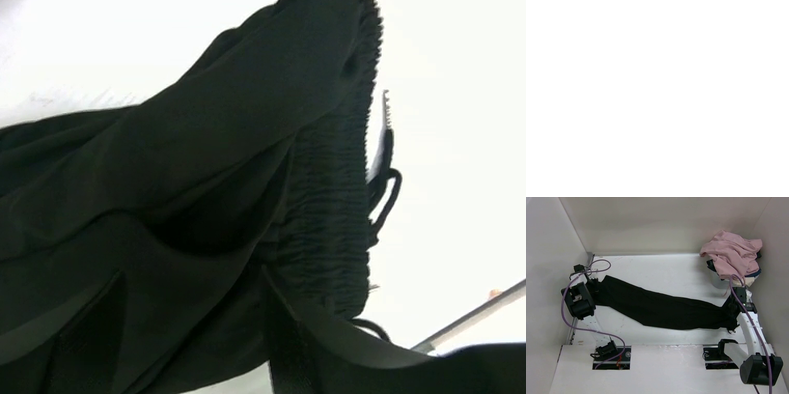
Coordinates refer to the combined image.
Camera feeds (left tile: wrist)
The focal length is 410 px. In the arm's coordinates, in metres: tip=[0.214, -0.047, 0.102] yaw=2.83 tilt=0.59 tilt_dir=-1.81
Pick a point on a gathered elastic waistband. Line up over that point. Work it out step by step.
Gathered elastic waistband: pixel (338, 201)
Where the gripper would land: (197, 246)
Offset right in the picture: about 0.065 m
Offset up in the picture: about 0.016 m
Picture right, in the arm's axes = (cos(yaw), sin(yaw)) = (cos(2.83), sin(2.83)) = (-0.952, 0.307)
Picture up, in the arm's axes = (-sin(yaw), cos(yaw)) = (-0.307, -0.952)
Move = offset right * picture right + offset up * picture up = 0.065 * (-0.952, 0.307) + 0.016 * (-0.307, -0.952) = (-0.067, 0.005) m
Goal = tip + move = (0.214, -0.047) + (-0.067, 0.005) = (0.147, -0.042) m
Distance to move = sqrt((-0.067)^2 + 0.005^2) = 0.067 m
Lined up already (within 0.02 m)? 0.067 >= 0.02, so no
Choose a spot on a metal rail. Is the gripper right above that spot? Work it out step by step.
Metal rail: pixel (484, 308)
Where the gripper would land: (197, 246)
Offset right in the picture: about 0.173 m
Offset up in the picture: about -0.064 m
Picture right, in the arm's axes = (cos(yaw), sin(yaw)) = (cos(2.83), sin(2.83)) = (-0.952, 0.307)
Picture up, in the arm's axes = (-sin(yaw), cos(yaw)) = (-0.307, -0.952)
Move = offset right * picture right + offset up * picture up = 0.173 * (-0.952, 0.307) + (-0.064) * (-0.307, -0.952) = (-0.145, 0.114) m
Goal = tip + move = (0.214, -0.047) + (-0.145, 0.114) = (0.069, 0.067) m
Distance to move = sqrt((-0.145)^2 + 0.114^2) = 0.184 m
Lined up (within 0.02 m)? 0.184 >= 0.02, so no
